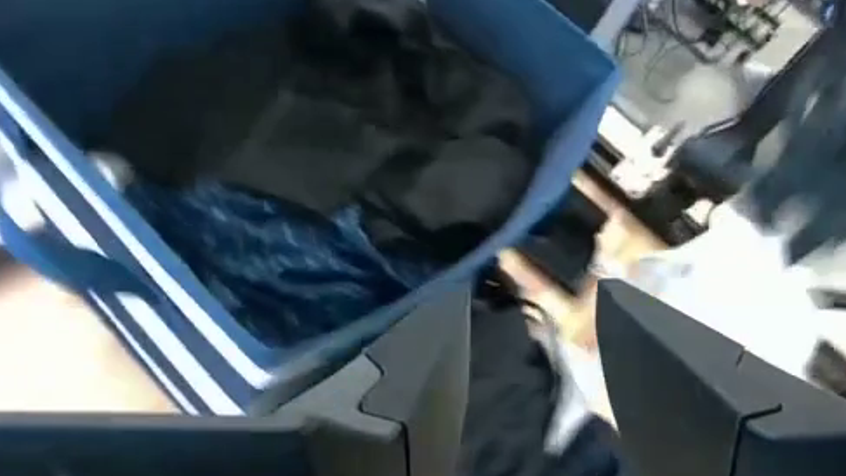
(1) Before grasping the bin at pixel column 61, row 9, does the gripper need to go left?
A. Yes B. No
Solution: A. Yes
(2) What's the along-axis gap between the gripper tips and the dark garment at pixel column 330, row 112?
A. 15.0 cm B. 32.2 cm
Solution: B. 32.2 cm
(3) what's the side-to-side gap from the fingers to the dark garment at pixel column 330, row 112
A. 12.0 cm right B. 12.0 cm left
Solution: B. 12.0 cm left
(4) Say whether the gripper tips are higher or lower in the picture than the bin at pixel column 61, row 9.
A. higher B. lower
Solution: B. lower
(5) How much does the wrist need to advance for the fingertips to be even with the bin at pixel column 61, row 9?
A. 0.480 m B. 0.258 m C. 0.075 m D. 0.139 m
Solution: B. 0.258 m
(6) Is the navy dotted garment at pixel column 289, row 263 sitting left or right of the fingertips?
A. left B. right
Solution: A. left
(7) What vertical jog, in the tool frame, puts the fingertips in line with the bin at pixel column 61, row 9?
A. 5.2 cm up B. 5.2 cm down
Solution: A. 5.2 cm up
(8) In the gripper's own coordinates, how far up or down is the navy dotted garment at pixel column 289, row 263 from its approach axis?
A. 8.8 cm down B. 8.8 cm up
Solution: A. 8.8 cm down
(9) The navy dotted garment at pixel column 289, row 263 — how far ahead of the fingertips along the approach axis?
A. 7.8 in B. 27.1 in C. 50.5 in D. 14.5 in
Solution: A. 7.8 in
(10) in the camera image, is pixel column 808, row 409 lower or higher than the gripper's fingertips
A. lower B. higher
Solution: A. lower
